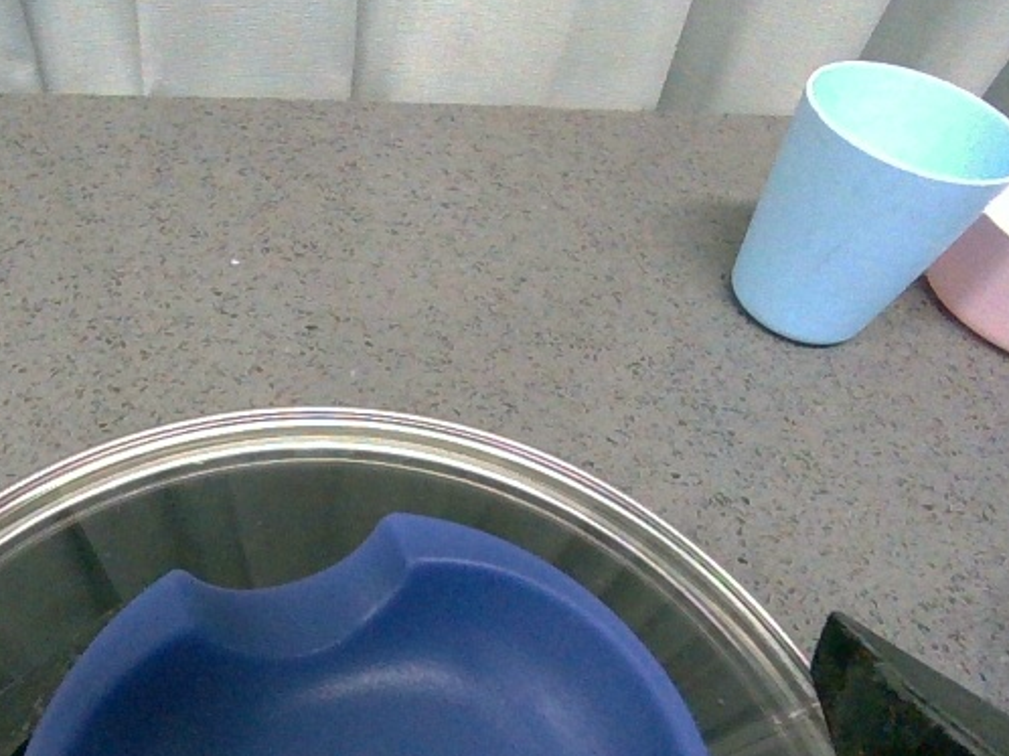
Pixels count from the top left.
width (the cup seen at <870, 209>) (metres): 0.064
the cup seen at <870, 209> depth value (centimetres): 26.9
